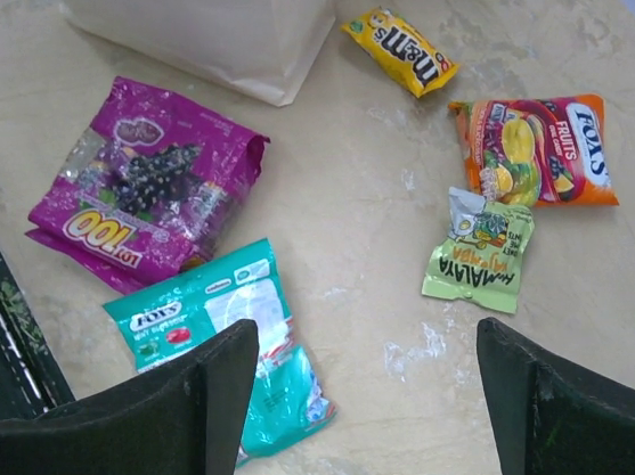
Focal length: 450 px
How far should the hand move laterally to line up with the green packet seen at x=474, y=267, in meters? Tell me briefly.
=> About 0.097m to the right.
